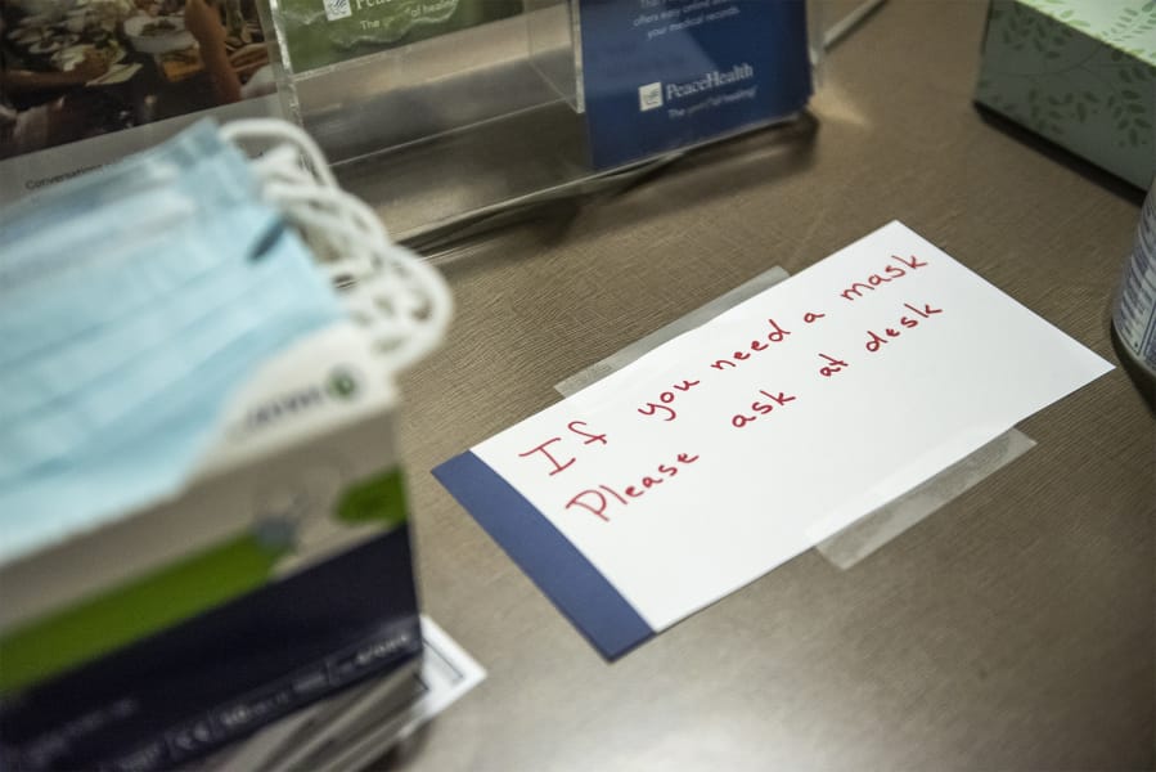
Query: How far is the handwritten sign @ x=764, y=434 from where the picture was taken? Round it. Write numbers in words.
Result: Fifty-three centimetres
